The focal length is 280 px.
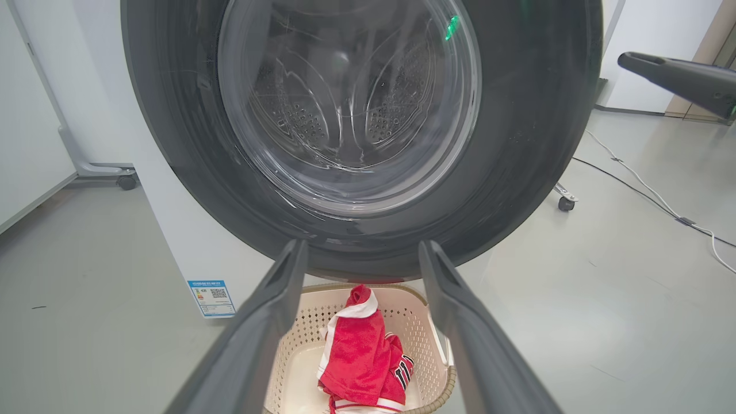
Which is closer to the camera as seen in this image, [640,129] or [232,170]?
[232,170]

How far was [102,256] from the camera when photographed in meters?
0.731

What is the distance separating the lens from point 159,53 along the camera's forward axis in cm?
28.6

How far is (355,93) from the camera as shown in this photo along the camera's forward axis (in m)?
0.383

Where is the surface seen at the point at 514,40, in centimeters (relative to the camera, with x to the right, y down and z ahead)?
(15.0, -19.2, 28.2)

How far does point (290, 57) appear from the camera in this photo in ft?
1.154

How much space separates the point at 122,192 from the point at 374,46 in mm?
1142

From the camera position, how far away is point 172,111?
0.313 metres

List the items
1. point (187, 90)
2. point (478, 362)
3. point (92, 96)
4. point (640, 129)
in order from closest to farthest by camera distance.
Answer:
1. point (478, 362)
2. point (187, 90)
3. point (92, 96)
4. point (640, 129)

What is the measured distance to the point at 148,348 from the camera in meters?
0.536

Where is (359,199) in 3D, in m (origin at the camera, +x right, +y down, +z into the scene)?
(-0.014, -0.039, 0.428)

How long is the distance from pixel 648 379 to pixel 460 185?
596mm

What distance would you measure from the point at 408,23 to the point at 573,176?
4.661 ft

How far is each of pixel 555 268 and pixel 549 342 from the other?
11.02 inches

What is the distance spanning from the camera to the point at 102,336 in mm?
548

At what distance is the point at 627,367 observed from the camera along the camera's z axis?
0.562 meters

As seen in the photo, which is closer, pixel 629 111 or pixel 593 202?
pixel 593 202

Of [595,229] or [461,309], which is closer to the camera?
[461,309]

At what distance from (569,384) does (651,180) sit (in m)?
1.485

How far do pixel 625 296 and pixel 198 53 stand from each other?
1048mm

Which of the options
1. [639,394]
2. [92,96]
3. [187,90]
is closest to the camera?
[187,90]

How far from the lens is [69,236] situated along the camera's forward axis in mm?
791

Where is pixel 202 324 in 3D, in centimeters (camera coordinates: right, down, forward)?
(-35.1, 20.8, 58.7)
